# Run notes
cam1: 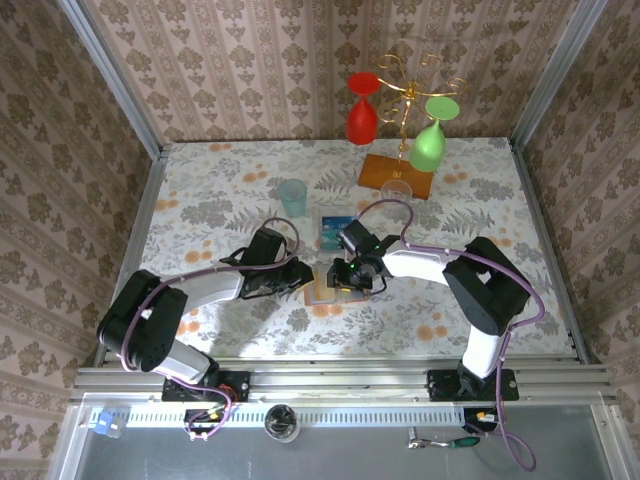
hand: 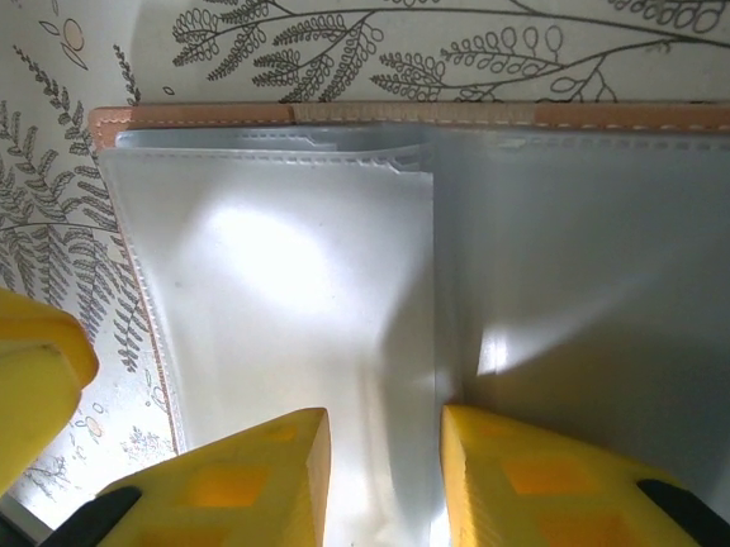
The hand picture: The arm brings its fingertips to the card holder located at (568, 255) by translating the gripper 2.7 cm right, 3.8 cm up and 0.3 cm back.
